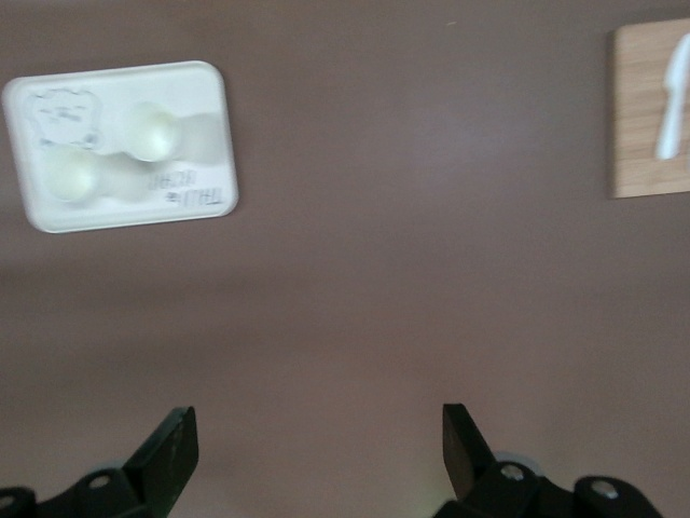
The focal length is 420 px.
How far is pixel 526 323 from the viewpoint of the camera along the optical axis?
0.66m

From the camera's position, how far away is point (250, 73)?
599 mm

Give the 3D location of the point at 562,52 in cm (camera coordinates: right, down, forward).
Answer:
(31.1, -30.1, 59.7)

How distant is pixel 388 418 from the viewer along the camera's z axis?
2.222ft

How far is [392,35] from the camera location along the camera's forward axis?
1.945 feet

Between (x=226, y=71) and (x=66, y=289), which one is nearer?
(x=226, y=71)

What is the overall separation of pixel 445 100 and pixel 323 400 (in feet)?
1.63

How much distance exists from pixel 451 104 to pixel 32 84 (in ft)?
1.99

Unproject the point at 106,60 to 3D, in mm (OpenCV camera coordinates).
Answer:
(-348, -288, 595)

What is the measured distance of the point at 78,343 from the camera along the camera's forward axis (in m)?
0.66

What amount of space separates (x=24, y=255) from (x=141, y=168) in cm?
23.2

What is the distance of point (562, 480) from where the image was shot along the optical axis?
69.6 cm

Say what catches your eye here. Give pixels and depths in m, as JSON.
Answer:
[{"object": "tray", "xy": [108, 218], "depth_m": 0.625}]

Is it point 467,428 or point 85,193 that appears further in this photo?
point 85,193

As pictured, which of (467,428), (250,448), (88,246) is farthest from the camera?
(250,448)

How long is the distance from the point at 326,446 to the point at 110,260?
451mm

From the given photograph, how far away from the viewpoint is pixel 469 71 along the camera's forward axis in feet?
1.97

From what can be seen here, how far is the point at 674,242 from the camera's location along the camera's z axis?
2.094 ft
